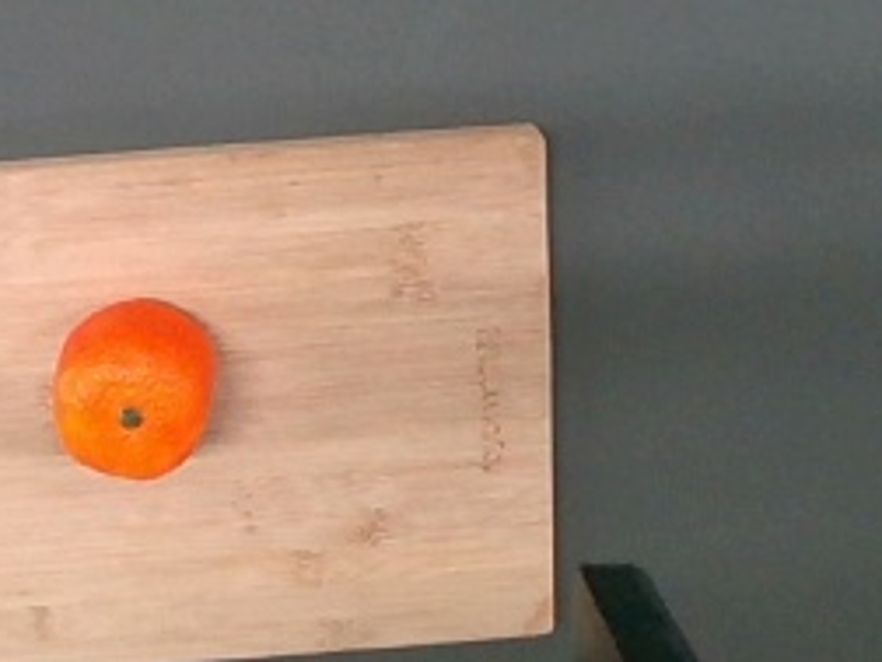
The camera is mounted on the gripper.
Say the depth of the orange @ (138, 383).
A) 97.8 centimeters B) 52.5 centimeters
B
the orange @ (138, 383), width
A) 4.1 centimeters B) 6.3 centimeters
B
